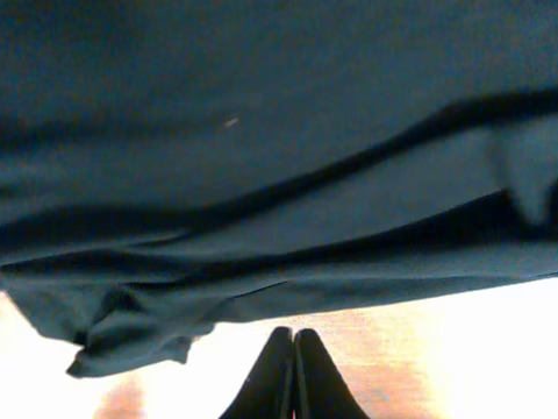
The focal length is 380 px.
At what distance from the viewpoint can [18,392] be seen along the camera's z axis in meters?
0.506

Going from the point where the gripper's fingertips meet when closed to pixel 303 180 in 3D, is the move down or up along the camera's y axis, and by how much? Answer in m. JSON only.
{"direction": "up", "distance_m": 0.053}

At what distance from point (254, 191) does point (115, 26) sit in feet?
0.424

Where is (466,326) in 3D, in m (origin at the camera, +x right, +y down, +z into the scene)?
(0.136, 0.084, 0.266)

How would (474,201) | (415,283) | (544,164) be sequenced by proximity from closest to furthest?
(544,164) → (474,201) → (415,283)

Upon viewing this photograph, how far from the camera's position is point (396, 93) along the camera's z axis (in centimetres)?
20.9

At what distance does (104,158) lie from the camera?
0.278 m

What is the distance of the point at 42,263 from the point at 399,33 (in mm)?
331

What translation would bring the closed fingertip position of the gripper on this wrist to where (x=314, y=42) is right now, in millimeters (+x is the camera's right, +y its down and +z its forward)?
(16, -124, 107)

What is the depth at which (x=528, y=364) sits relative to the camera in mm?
269

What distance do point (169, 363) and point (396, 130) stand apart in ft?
1.041

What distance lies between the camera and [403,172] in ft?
0.743

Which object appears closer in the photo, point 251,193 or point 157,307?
point 251,193

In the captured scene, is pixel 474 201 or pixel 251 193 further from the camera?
pixel 251 193

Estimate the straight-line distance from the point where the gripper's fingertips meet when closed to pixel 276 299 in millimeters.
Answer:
208

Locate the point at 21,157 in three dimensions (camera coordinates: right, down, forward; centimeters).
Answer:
(-19.4, -3.9, 29.0)

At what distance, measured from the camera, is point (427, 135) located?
0.214m

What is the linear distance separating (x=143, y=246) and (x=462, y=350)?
258 mm

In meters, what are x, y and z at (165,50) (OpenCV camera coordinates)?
(-0.067, -0.094, 0.225)

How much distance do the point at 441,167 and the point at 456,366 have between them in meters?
0.168

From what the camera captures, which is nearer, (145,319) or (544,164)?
(544,164)

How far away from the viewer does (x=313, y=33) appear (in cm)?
19.9

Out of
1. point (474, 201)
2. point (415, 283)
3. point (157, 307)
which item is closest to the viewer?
point (474, 201)

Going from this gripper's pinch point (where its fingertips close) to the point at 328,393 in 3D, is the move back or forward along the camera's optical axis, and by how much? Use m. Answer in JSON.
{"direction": "back", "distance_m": 0.034}

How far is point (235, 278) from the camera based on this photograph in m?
0.290

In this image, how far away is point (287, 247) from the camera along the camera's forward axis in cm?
27.2

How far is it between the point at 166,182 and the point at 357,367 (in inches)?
8.52
